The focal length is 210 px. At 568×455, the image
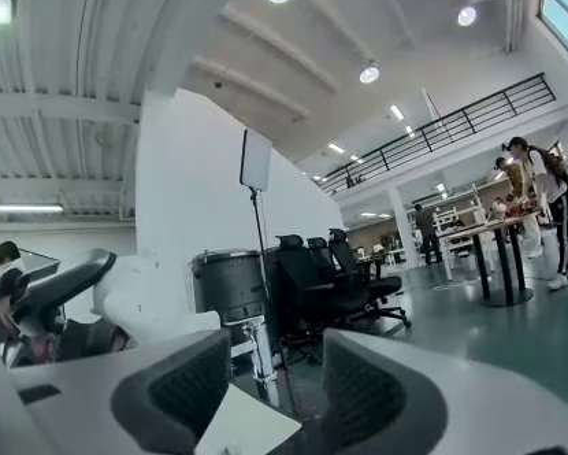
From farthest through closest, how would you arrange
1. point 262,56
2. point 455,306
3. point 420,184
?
1. point 420,184
2. point 262,56
3. point 455,306

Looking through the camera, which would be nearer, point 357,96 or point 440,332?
point 440,332

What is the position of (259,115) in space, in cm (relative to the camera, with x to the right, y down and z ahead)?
(-92.8, -437.2, 749.5)

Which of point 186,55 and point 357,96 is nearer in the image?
point 186,55

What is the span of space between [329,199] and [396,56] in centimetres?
542.2

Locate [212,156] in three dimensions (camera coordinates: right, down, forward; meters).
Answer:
(-0.999, -1.004, 2.745)

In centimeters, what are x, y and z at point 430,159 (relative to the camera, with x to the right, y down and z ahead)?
(415.8, -192.1, 508.3)

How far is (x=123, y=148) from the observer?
237.0 centimetres

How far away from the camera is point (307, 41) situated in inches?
190.45

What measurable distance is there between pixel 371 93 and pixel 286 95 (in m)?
3.041

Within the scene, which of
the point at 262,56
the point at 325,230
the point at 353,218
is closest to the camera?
the point at 325,230

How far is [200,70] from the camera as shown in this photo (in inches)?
197.40

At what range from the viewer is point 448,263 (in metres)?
3.072

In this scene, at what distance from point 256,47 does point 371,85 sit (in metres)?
4.014

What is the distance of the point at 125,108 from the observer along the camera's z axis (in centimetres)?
166.4

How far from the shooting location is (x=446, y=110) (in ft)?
15.972

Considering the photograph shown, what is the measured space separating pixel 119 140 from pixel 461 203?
9326mm

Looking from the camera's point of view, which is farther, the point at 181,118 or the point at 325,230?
the point at 325,230

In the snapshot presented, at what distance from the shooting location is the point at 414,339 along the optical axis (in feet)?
5.102

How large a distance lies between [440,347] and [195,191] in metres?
2.837

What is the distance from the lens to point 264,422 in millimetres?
322

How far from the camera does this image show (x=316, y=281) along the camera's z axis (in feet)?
6.807

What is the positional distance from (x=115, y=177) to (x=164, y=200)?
105.47 inches
